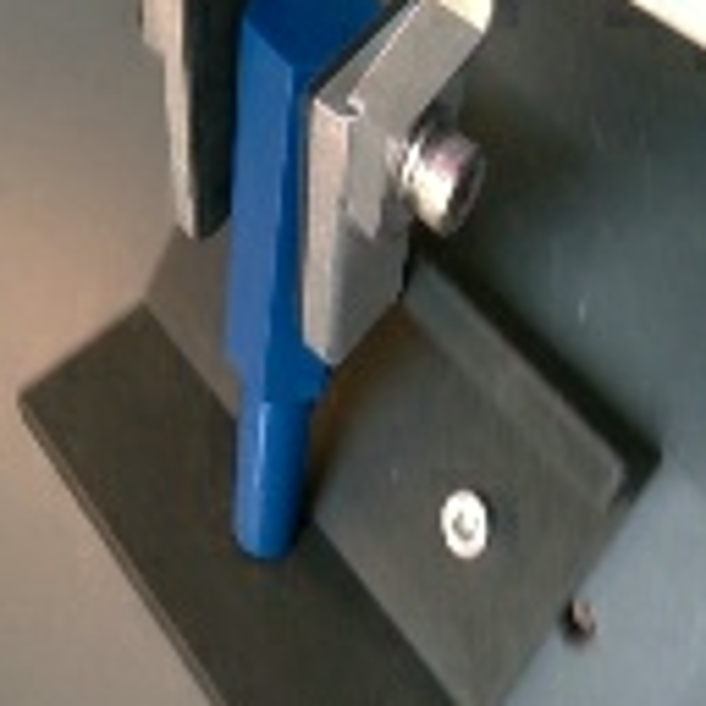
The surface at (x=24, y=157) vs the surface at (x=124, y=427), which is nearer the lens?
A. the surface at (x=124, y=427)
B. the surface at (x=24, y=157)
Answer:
A
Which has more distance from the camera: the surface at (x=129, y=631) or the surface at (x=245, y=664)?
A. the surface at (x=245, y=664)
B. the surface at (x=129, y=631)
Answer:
B
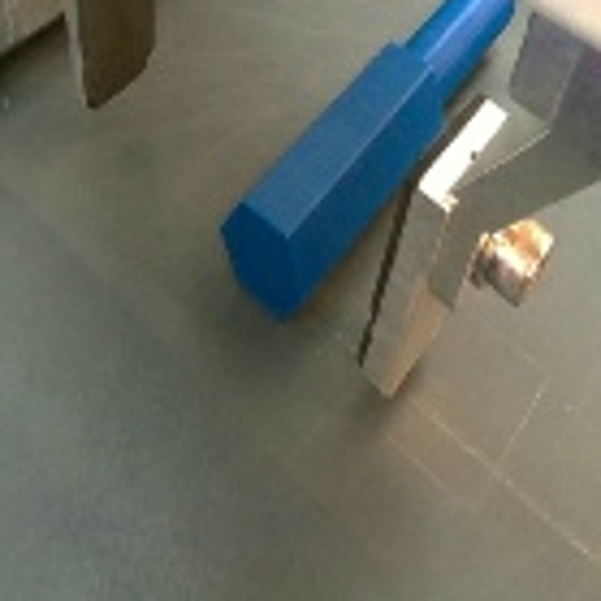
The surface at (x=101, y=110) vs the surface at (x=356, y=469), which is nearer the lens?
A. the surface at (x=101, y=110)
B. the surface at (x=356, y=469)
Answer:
B
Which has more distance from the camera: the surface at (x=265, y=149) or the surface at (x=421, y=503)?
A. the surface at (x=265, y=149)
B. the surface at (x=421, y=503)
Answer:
A
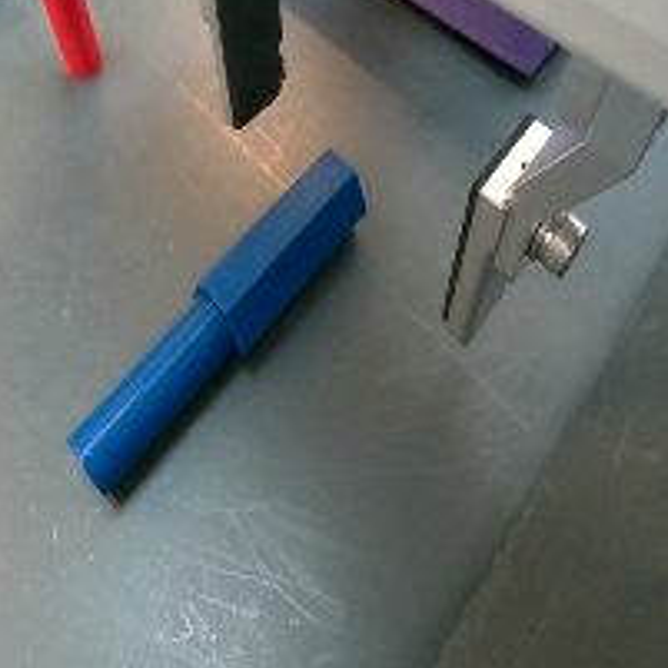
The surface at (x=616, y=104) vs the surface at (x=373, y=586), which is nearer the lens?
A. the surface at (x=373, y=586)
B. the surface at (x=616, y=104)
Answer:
B
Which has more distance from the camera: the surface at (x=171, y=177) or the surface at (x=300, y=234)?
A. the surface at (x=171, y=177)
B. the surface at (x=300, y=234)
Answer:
A
